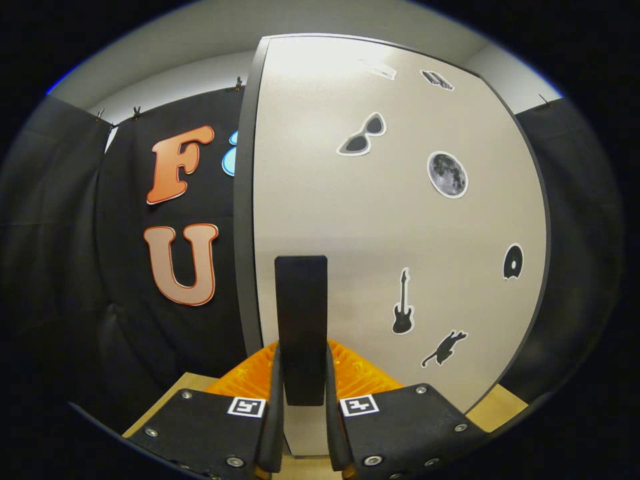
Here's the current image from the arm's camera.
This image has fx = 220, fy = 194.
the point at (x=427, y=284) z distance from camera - 17 centimeters
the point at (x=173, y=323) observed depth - 62 centimeters
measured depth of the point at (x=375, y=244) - 17 centimeters
